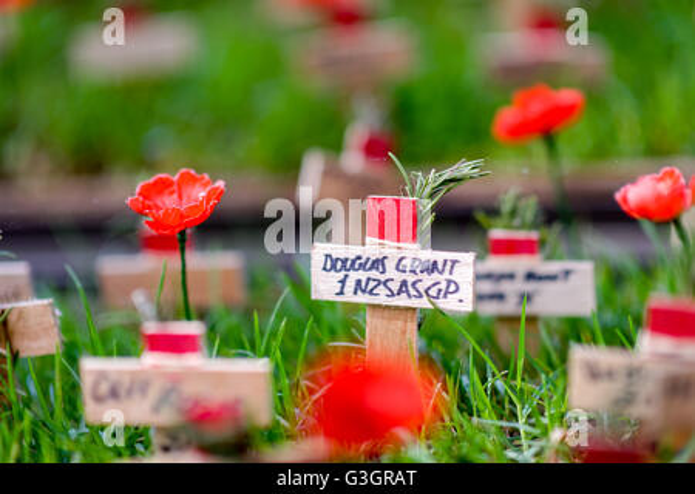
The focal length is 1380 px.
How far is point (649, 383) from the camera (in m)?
0.567
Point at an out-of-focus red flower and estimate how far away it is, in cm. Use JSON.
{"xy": [371, 405], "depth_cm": 58.6}
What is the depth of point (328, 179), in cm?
87.3
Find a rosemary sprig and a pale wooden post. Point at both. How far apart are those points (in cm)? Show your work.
Rosemary sprig: at (437, 184), depth ≈ 64.6 cm
Pale wooden post: at (382, 318), depth ≈ 64.4 cm
Offset in the image plane ≈ 6.8 cm
Depth offset = 64.6 − 64.4 = 0.2 cm
Total distance = √(offset in the image plane² + depth offset²) = √(6.8² + 0.2²) = 6.8 cm
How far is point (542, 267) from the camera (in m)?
0.716
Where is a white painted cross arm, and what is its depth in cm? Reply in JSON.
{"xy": [393, 277], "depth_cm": 63.4}
